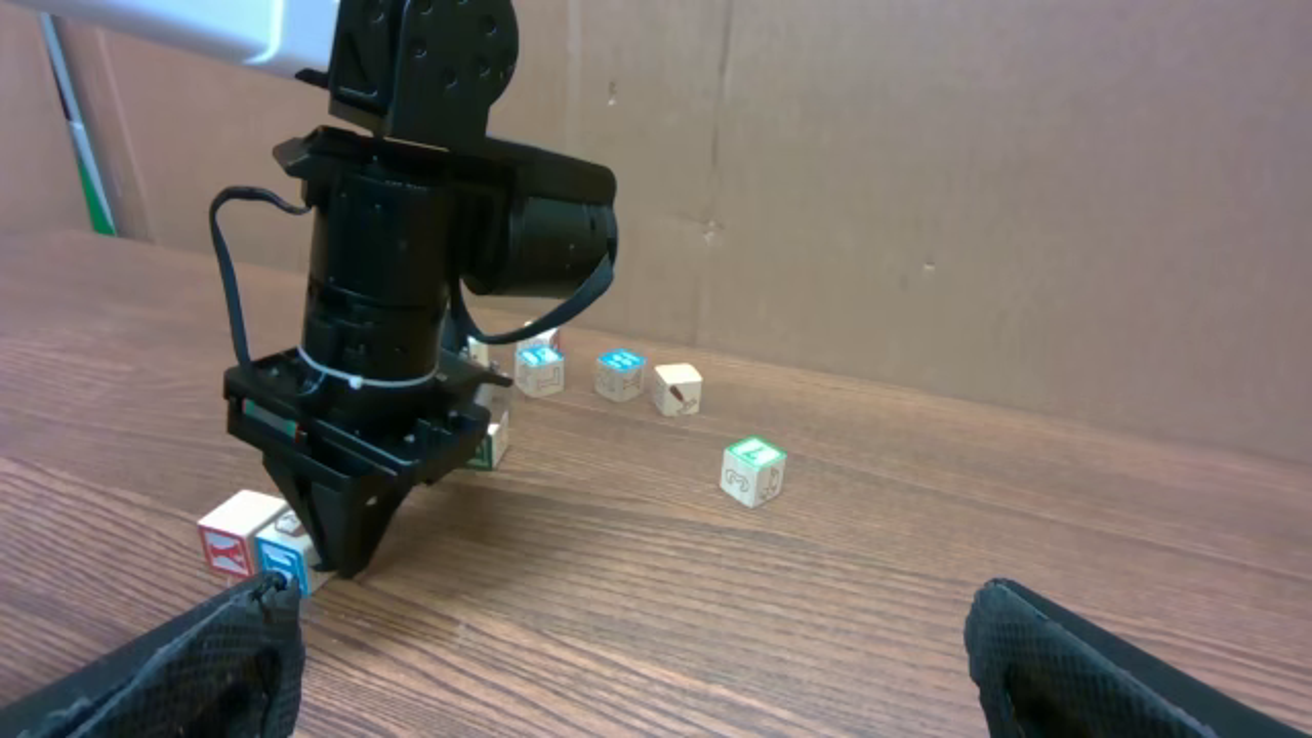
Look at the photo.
Euclidean the teal-faced cube at pixel (540, 361)–the wooden cube at pixel (622, 367):
6.5 centimetres
the wooden cube at pixel (622, 367) camera range:
53.1 centimetres
the small cube at pixel (753, 460) breadth:
4.0 centimetres
